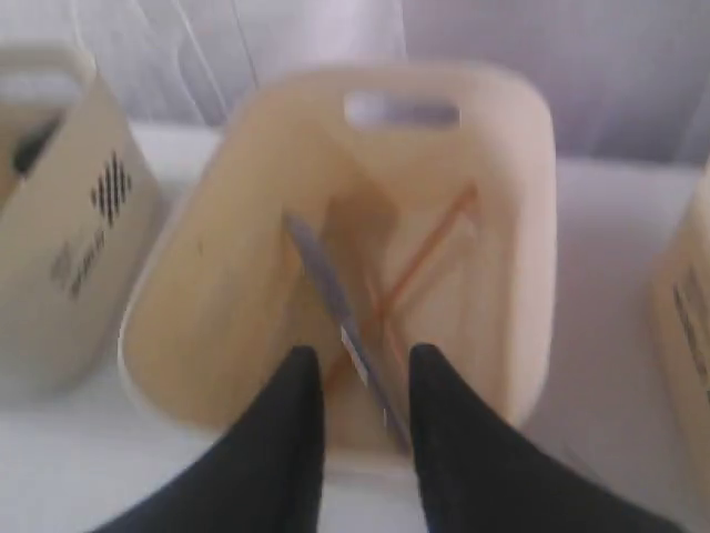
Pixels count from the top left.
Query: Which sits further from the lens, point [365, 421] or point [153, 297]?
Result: Point [365, 421]
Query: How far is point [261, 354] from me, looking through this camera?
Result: 35.2 centimetres
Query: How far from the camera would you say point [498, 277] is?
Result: 35.8 centimetres
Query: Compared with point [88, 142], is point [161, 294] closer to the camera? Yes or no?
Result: Yes
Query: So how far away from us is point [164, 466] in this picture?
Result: 33.6 centimetres
